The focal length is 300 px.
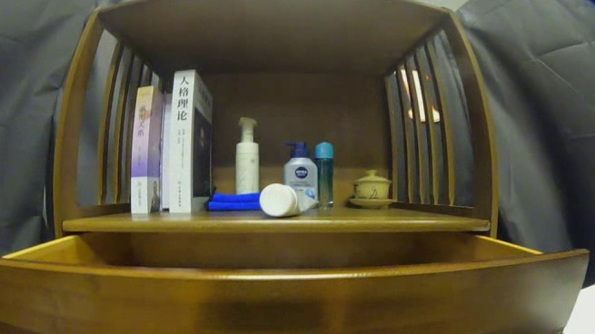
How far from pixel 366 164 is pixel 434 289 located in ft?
1.799

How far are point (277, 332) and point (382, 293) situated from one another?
0.195ft

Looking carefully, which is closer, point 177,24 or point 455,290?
point 455,290

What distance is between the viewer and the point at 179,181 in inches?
16.69

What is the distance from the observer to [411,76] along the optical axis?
55.8 cm

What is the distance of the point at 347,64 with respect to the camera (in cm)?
64.2

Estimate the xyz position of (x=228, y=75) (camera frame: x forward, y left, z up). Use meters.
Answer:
(0.682, 0.156, 0.261)

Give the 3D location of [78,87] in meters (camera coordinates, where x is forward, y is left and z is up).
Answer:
(0.310, 0.280, 0.147)

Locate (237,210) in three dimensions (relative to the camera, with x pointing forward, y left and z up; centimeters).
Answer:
(45.3, 9.3, -7.6)

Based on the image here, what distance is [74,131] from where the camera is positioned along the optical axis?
0.308m

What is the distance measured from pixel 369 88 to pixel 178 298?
0.696m

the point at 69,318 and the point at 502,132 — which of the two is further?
the point at 502,132

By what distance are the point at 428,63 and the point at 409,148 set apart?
203 mm

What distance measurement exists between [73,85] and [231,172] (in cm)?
40.4

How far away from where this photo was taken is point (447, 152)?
16.90 inches

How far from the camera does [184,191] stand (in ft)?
1.382

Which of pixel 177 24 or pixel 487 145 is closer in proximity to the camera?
pixel 487 145

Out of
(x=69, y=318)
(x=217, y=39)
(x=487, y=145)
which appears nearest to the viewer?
(x=69, y=318)

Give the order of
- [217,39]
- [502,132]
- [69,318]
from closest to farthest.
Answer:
[69,318] → [217,39] → [502,132]

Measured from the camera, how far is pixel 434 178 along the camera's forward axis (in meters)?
0.475

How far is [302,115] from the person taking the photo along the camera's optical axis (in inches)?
26.81

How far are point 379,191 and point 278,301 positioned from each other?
18.06 inches

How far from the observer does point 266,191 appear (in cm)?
31.5
